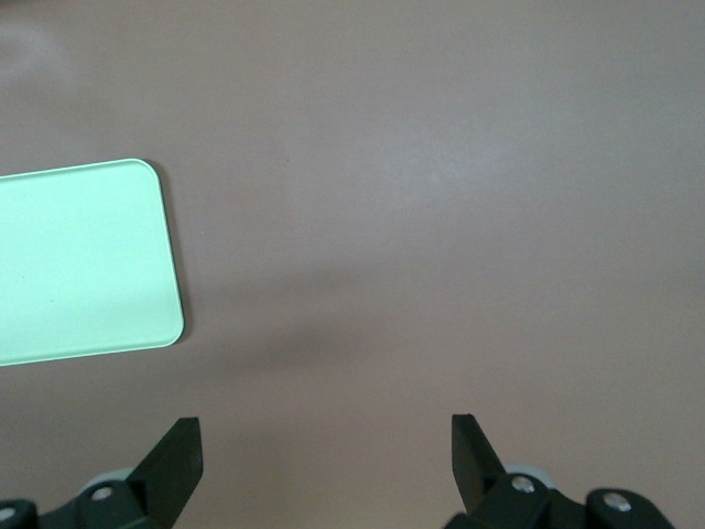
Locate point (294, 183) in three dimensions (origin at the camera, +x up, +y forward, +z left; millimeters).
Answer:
(112, 579, 82)

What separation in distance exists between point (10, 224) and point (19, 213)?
0.069ft

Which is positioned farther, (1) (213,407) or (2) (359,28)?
(1) (213,407)

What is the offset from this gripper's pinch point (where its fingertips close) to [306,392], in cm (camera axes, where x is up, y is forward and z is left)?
(-12.3, 45.1, 5.9)

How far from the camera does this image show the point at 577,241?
573 millimetres

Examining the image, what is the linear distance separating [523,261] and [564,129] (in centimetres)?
18.1

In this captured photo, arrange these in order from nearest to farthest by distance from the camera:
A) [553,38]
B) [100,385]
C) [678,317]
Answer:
[553,38] → [678,317] → [100,385]

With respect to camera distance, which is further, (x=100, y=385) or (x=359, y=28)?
(x=100, y=385)

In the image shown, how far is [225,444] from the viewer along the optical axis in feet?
2.067

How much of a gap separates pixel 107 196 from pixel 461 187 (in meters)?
0.487

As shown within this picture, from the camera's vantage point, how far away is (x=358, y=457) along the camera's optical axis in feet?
2.048

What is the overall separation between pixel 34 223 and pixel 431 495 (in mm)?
693

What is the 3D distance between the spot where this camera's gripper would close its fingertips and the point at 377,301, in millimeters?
433

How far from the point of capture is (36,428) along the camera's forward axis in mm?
639

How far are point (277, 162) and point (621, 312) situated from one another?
51.5cm

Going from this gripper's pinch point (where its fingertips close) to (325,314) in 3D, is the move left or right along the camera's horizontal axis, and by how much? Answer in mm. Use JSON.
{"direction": "left", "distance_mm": 31}

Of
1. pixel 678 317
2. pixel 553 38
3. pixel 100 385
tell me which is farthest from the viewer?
pixel 100 385

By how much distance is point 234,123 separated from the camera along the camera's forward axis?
572mm

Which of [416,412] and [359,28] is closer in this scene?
[359,28]

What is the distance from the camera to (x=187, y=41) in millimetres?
561

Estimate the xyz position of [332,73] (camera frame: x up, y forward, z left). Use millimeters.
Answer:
(254, 559, 31)

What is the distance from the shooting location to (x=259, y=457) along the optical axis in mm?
630

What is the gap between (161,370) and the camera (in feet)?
2.033

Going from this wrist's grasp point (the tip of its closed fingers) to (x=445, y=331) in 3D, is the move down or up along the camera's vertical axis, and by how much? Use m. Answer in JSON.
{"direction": "down", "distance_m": 0.031}

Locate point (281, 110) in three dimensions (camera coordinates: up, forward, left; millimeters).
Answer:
(208, 567, 99)

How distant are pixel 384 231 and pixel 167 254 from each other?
0.305 metres

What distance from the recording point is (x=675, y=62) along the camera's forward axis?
1.774 feet
